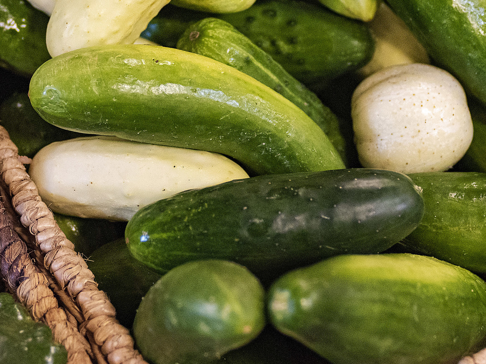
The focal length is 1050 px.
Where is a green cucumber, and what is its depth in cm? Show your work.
Location: (178, 106)
Edge pixels: (35, 73), (339, 156)
Size in pixels = √((339 − 35)² + (156 − 73)²) = 315 px
Real size ≈ 15.1 cm
Depth = focal length × real size ÷ size in pixels = 1050 × 15.1 ÷ 315 = 50.3 cm
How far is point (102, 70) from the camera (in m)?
0.49
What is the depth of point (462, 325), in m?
0.46
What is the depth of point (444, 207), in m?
0.51
